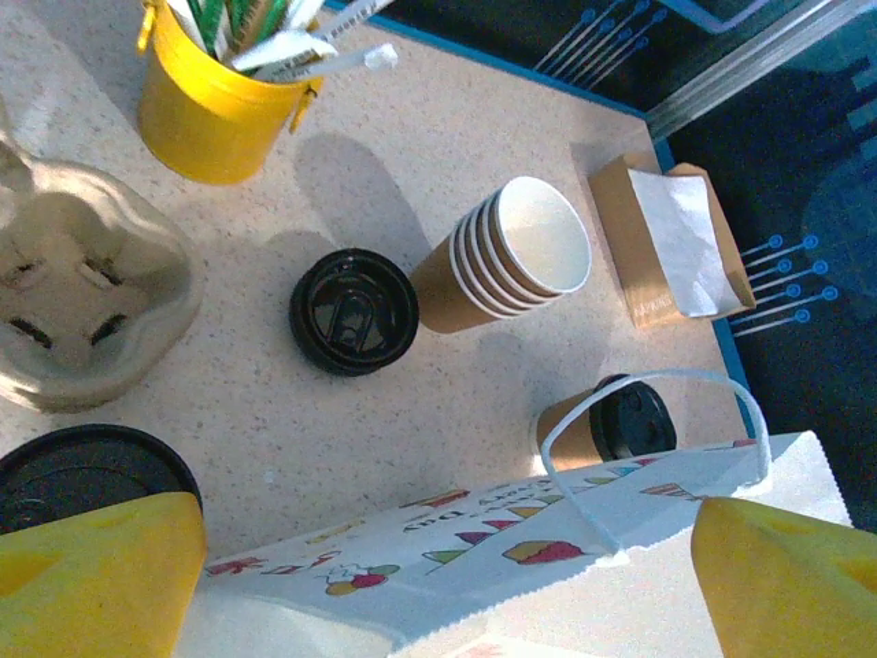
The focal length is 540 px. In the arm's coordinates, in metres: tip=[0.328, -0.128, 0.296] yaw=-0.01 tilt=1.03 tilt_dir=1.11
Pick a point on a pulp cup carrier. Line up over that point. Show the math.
Pulp cup carrier: at (82, 303)
Spot straight below the gripper: (163, 544)
Offset right in the image ≈ -0.069 m
Offset up in the image ≈ 0.116 m
Image right, in the arm's axes = (cos(yaw), sin(yaw)) = (cos(-0.01), sin(-0.01)) = (1.000, -0.010)
Image up, in the arm's axes = (-sin(yaw), cos(yaw)) = (0.010, 1.000)
Move = offset right × image right + offset up × image up = -0.069 × (1.000, -0.010) + 0.116 × (0.010, 1.000) = (-0.068, 0.117) m
Goal = tip + move = (0.328, -0.128) + (-0.068, 0.117) = (0.260, -0.011) m
Distance to move = √((-0.068)² + 0.117²) = 0.135 m
Lined up before the move (within 0.02 m)? 0.135 ≥ 0.02, so no
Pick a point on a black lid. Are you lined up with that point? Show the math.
Black lid: at (613, 421)
Spot straight below the gripper: (163, 544)
Offset right in the image ≈ 0.286 m
Offset up in the image ≈ 0.093 m
Image right, in the arm's axes = (cos(yaw), sin(yaw)) = (cos(-0.01), sin(-0.01)) = (1.000, -0.010)
Image up, in the arm's axes = (-sin(yaw), cos(yaw)) = (0.010, 1.000)
Move = offset right × image right + offset up × image up = 0.286 × (1.000, -0.010) + 0.093 × (0.010, 1.000) = (0.287, 0.090) m
Goal = tip + move = (0.328, -0.128) + (0.287, 0.090) = (0.615, -0.038) m
Distance to move = √(0.287² + 0.090²) = 0.301 m
Lined up (within 0.02 m)? 0.301 ≥ 0.02, so no
